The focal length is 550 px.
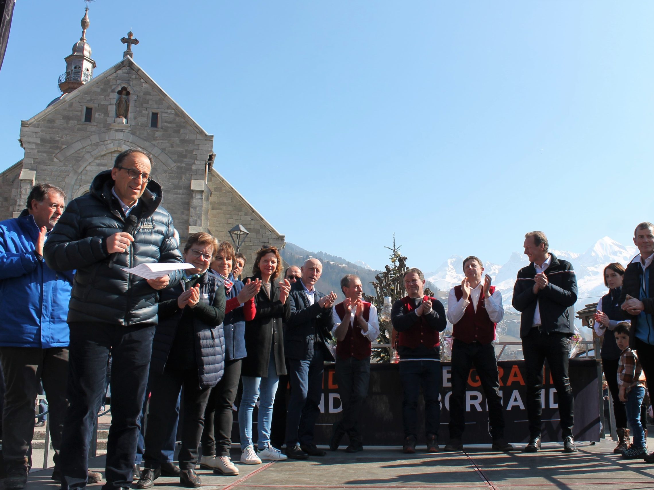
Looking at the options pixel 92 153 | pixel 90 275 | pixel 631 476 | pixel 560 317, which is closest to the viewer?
pixel 90 275

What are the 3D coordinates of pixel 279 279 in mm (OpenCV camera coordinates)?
(-516, 370, 5920)

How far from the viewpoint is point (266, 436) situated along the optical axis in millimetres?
5387

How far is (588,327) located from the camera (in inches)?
403

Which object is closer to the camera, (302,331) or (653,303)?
(653,303)

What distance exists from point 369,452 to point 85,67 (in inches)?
2469

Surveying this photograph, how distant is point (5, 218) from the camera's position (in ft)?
77.0

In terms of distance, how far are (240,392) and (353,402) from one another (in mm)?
1302

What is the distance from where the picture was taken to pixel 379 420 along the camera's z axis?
21.0 feet

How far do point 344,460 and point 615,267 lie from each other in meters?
3.65

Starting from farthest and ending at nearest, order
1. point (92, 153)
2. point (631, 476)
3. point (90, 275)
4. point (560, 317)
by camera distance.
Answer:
point (92, 153) > point (560, 317) > point (631, 476) > point (90, 275)

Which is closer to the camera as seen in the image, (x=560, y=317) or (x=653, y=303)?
(x=653, y=303)

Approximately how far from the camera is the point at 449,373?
6.49 metres

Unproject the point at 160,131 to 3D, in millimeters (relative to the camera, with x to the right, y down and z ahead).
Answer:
(-7106, -4866, 23567)

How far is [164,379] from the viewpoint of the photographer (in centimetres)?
416

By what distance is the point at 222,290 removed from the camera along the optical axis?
14.8 feet

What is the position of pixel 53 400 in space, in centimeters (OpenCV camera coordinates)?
(-197, 112, 398)

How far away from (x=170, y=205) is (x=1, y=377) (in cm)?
1898

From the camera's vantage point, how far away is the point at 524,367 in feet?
20.7

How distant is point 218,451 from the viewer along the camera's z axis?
4.54m

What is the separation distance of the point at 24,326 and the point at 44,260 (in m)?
0.55

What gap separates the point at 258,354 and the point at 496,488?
2477mm

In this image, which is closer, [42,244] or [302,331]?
[42,244]
